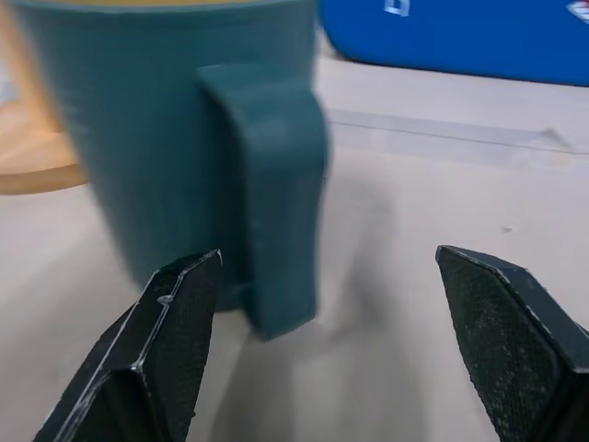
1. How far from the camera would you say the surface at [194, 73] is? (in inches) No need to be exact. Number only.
3
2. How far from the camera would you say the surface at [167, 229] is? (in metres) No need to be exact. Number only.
0.10
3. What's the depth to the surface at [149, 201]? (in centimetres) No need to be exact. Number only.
9
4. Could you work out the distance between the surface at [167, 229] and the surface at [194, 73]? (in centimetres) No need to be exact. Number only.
4
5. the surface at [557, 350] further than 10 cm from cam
No
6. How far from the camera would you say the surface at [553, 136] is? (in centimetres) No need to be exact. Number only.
23
